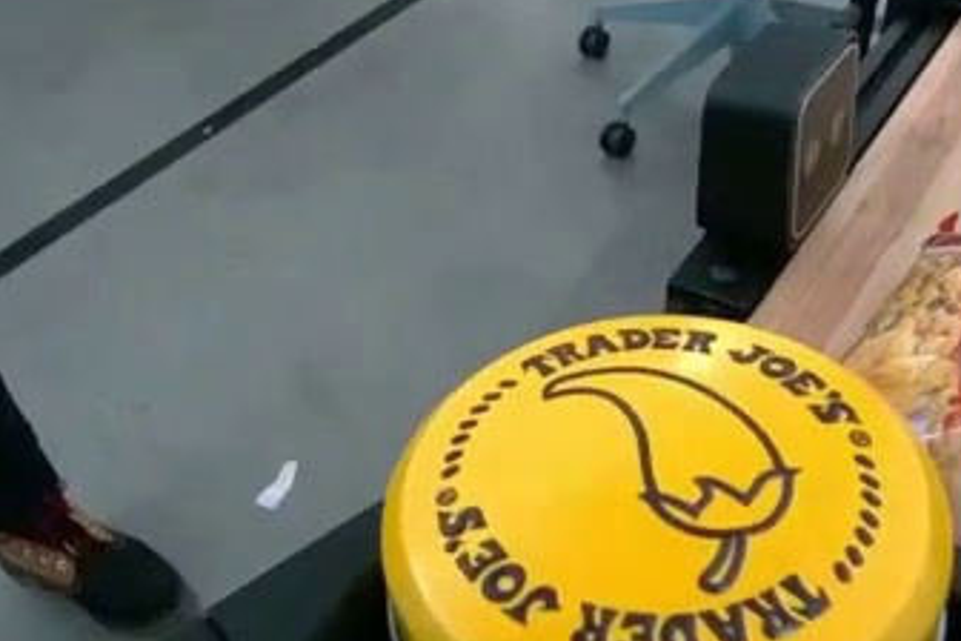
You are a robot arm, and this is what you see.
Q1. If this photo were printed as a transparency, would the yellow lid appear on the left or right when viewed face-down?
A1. left

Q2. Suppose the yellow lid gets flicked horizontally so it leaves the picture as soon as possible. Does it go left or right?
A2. right

